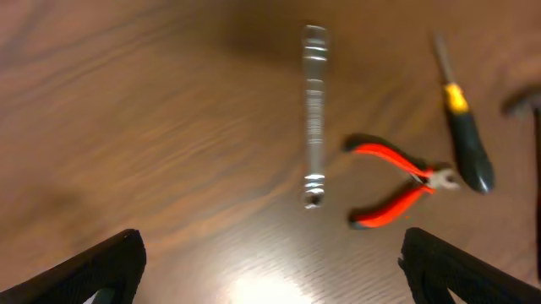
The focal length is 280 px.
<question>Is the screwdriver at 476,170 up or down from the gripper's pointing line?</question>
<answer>Move the gripper down.</answer>
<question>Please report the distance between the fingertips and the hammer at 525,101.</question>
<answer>Around 29.7 centimeters, I'd say.</answer>
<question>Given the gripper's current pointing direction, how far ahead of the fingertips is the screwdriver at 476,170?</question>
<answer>14.6 centimeters ahead.</answer>
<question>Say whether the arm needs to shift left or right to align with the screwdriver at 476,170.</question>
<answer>Right, no doubt.</answer>
